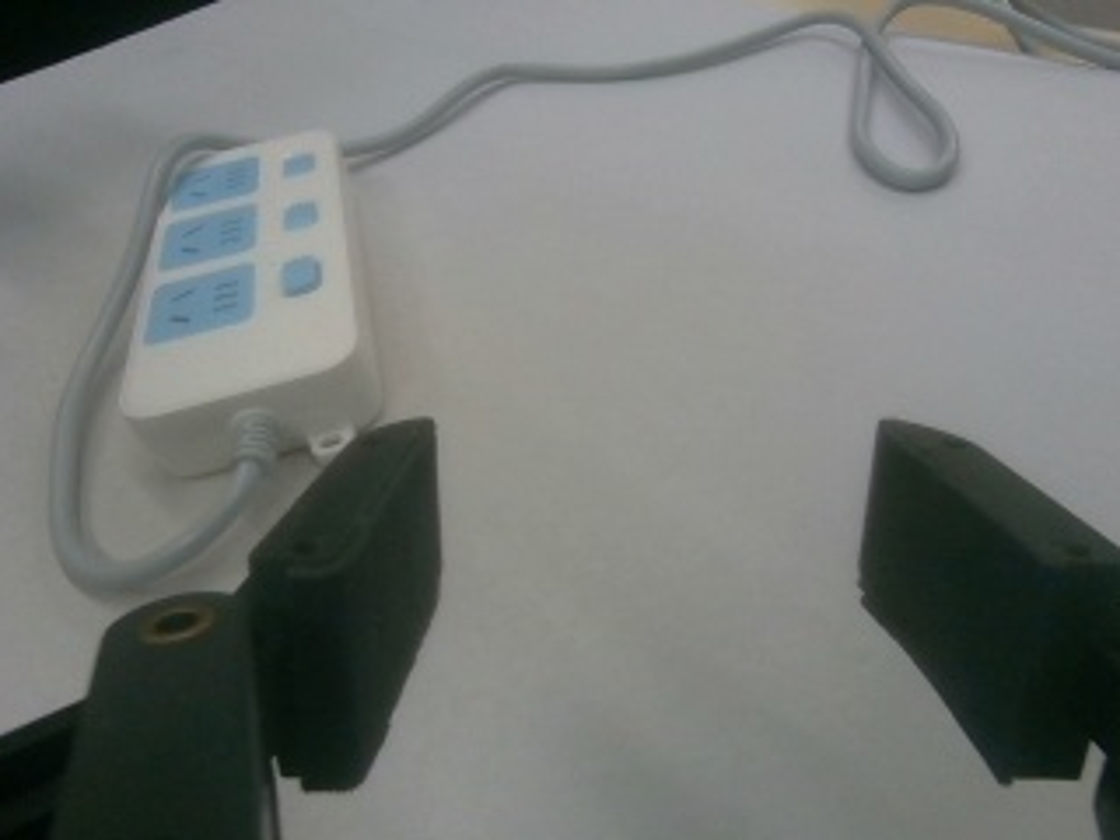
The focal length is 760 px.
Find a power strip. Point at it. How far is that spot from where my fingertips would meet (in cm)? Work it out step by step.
Where the fingertips would meet: at (646, 464), depth ≈ 11.2 cm
Power strip: at (250, 341), depth ≈ 23.1 cm
Ahead = object depth - fingertip depth = 23.1 - 11.2 = 11.9 cm
Right of the fingertips ≈ -11.1 cm
Down from the fingertips ≈ -3.0 cm
Straight-line distance = √(ahead² + right² + down²) = √(11.9² + (-11.1)² + (-3.0)²) = 16.5 cm
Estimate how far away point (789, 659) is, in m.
0.18
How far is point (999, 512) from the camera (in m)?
0.07
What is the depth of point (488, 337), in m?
0.27
